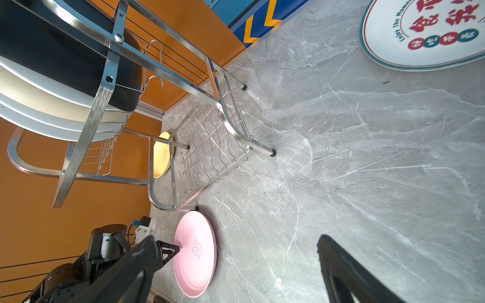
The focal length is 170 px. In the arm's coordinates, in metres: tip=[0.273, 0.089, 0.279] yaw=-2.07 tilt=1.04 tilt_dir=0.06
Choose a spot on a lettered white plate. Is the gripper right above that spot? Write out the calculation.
Lettered white plate: at (416, 35)
Going straight down, the gripper lands at: (344, 223)
Error right in the picture ≈ 0.155 m
Error up in the picture ≈ 0.262 m
Picture right, in the arm's axes = (cos(yaw), sin(yaw)) = (cos(-2.07), sin(-2.07)) = (-0.479, -0.878)
Picture up, in the arm's axes = (-sin(yaw), cos(yaw)) = (0.878, -0.479)
Move = error right · picture right + error up · picture up = 0.155 · (-0.479, -0.878) + 0.262 · (0.878, -0.479) = (0.156, -0.262) m
Goal = tip + move = (0.273, 0.089) + (0.156, -0.262) = (0.429, -0.173) m
Distance to move = √(0.156² + (-0.262)²) = 0.305 m
Lined up (within 0.02 m)? 0.305 ≥ 0.02, so no
